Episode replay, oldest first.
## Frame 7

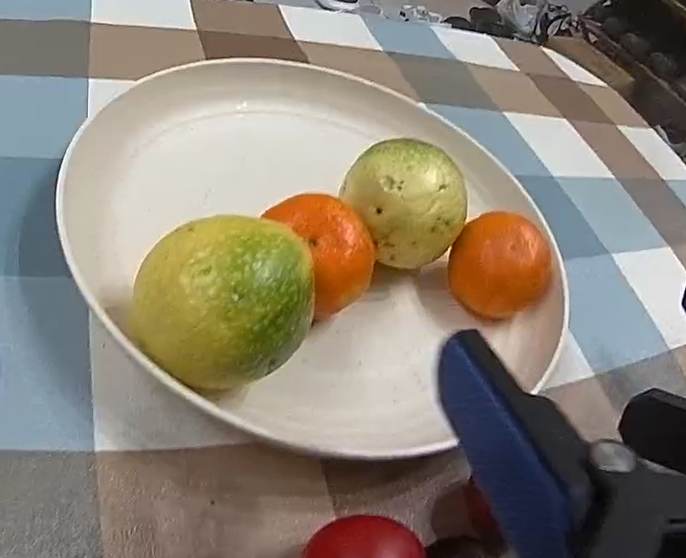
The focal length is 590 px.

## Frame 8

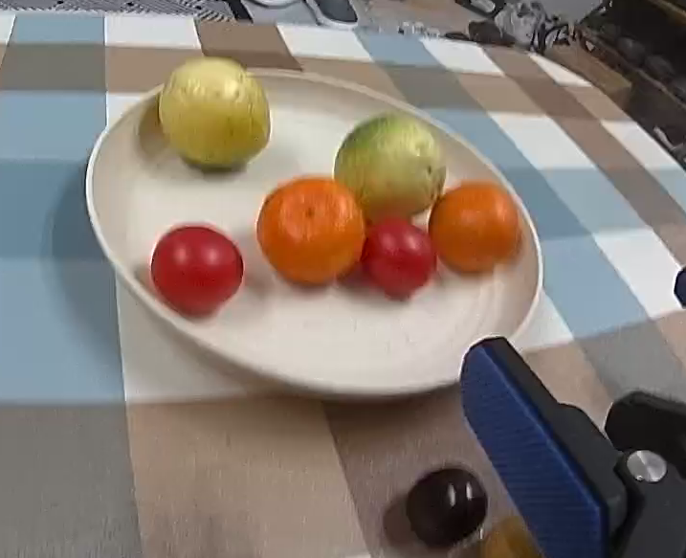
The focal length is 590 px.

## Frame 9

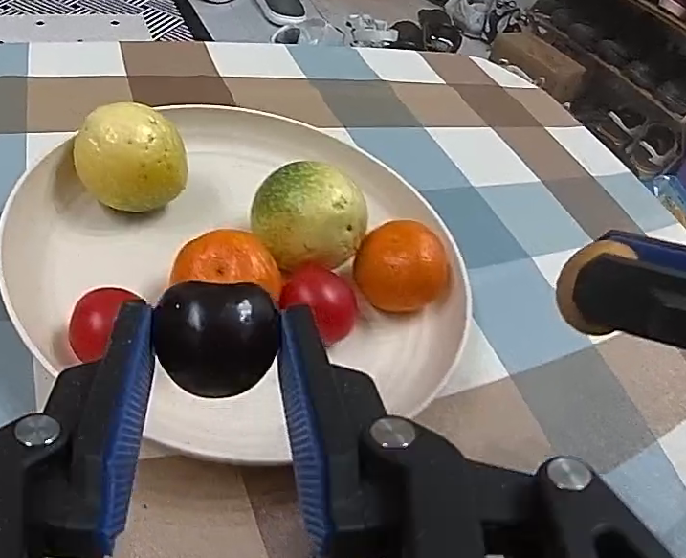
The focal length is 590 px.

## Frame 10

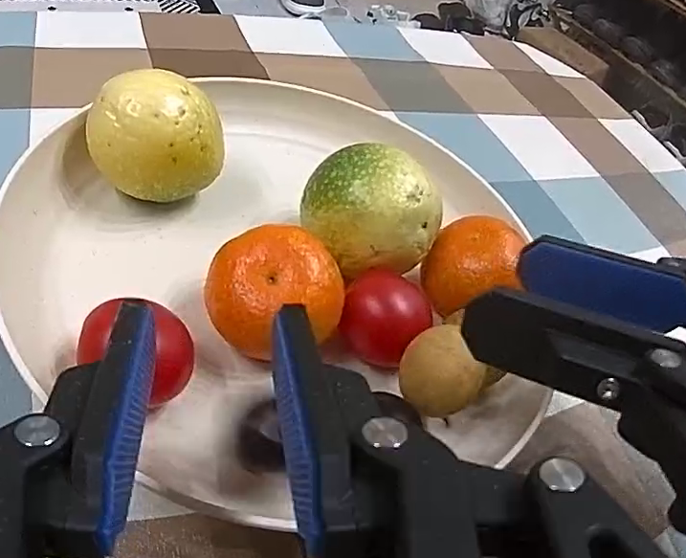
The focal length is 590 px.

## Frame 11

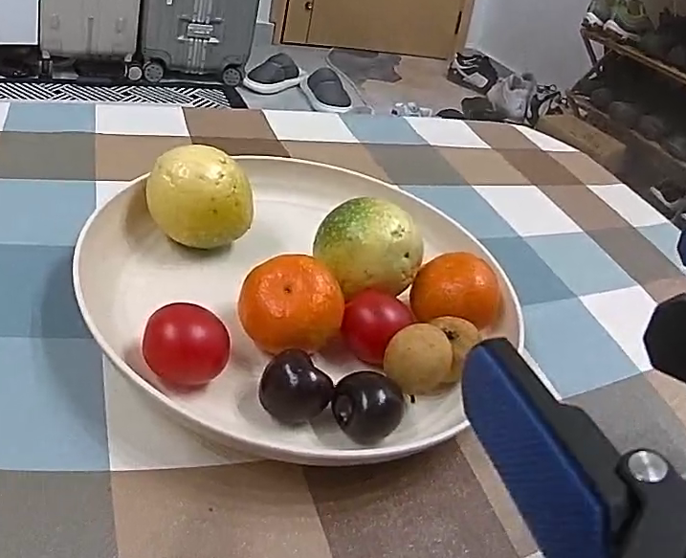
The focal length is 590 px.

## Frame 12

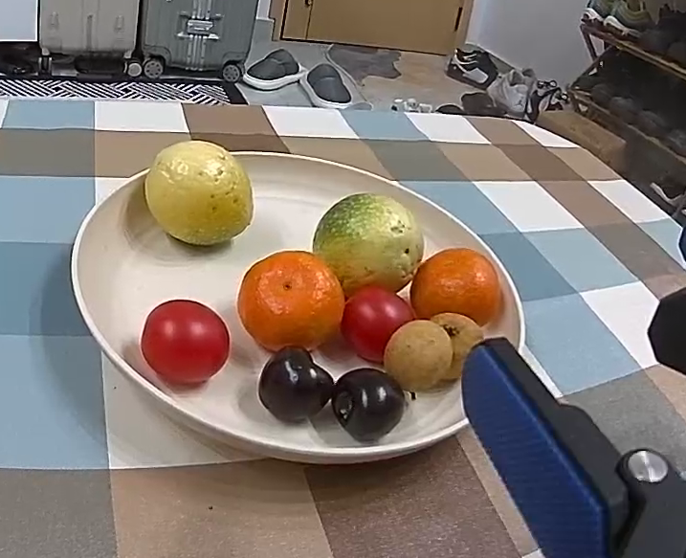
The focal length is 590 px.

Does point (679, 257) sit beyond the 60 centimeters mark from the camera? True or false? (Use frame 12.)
false

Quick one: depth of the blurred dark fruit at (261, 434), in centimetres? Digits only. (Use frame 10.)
16.9

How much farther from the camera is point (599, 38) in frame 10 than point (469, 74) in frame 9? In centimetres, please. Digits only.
96.0

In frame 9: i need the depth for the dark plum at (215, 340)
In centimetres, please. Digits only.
11.6

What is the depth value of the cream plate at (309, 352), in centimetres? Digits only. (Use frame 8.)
21.3

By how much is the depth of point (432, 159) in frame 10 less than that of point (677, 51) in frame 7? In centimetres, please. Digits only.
115.0

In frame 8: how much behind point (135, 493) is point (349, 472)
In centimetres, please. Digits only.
2.8

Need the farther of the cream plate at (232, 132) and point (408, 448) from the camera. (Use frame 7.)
cream plate at (232, 132)

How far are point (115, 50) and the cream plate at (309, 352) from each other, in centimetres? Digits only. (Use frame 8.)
24.6

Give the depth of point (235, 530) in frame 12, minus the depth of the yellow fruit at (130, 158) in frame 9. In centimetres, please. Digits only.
-5.1

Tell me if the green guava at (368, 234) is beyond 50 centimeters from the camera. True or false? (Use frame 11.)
false

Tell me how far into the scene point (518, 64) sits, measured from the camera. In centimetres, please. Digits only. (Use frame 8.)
49.9

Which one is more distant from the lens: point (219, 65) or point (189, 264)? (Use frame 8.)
point (219, 65)

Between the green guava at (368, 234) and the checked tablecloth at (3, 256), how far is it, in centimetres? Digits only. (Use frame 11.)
17.0

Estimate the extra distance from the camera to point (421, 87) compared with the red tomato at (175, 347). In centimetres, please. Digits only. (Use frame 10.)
21.0

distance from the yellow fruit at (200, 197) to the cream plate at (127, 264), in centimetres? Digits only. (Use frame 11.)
4.6

